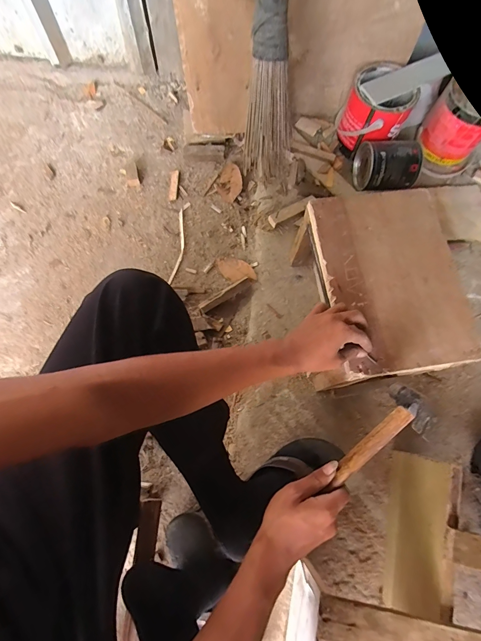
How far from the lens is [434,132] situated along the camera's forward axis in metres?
0.827

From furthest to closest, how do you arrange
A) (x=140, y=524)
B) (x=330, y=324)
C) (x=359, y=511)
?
(x=359, y=511) → (x=140, y=524) → (x=330, y=324)

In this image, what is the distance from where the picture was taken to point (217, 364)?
1.223 ft

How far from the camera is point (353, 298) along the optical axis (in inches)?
20.92

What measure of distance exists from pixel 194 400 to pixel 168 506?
0.418 metres

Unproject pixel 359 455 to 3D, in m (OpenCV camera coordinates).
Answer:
(0.148, 0.168, 0.408)

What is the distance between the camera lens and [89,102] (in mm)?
965

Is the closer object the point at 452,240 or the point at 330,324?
the point at 330,324

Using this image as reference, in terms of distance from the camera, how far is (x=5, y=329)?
2.516 ft

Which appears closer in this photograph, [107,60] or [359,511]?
[359,511]

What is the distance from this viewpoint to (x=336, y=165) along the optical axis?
85.6 centimetres

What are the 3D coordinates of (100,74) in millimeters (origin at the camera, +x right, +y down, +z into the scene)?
(-424, -748, 995)

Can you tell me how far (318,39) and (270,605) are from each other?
1055 mm

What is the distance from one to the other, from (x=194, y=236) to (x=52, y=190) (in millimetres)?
410

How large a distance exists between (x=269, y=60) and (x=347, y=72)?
0.288m

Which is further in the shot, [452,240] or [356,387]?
[452,240]

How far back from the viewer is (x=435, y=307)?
0.531 m

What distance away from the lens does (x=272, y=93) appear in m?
0.693

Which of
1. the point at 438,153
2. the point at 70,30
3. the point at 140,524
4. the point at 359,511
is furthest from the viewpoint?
the point at 70,30

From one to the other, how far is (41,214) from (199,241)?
0.416m

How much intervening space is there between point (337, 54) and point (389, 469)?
37.31 inches

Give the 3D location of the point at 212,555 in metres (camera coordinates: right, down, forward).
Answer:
(-0.053, 0.437, 0.607)

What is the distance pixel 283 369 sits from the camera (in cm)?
42.9
